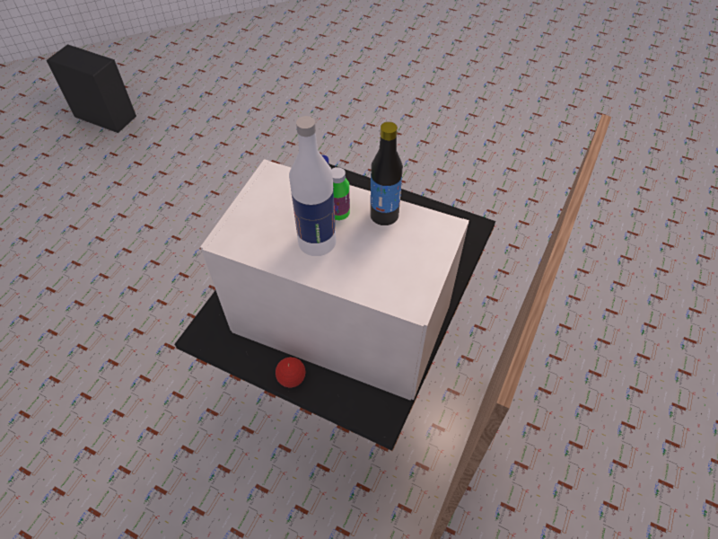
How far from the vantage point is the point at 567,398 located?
230.5 cm

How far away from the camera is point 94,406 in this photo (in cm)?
229.0

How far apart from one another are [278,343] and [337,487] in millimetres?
976

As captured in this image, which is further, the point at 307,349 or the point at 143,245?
the point at 143,245

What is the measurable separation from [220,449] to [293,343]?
1.071m

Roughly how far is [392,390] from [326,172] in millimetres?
559

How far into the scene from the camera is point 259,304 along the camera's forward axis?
1.237 meters

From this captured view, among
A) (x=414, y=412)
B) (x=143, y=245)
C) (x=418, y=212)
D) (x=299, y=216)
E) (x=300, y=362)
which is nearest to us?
(x=299, y=216)

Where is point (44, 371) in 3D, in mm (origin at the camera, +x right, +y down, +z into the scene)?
(-1293, 419, 2379)

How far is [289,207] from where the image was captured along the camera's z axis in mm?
1215

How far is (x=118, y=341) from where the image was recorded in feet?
8.068

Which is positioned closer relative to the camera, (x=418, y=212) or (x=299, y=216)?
(x=299, y=216)

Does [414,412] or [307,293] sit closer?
[307,293]

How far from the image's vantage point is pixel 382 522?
2035mm

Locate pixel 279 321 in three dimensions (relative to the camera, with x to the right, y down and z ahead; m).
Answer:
(-0.173, 0.113, 1.263)

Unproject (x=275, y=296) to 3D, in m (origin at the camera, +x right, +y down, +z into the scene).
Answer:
(-0.169, 0.054, 1.179)

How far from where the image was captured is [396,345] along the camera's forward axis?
1.140 metres

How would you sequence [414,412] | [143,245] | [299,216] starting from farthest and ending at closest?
[143,245] > [414,412] > [299,216]

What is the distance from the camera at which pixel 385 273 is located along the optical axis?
111.4 cm

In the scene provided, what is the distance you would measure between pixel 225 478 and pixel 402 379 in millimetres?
1180

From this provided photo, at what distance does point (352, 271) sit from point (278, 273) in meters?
0.142

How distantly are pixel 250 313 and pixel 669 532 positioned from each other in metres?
1.716

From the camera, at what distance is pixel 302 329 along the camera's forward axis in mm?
1250
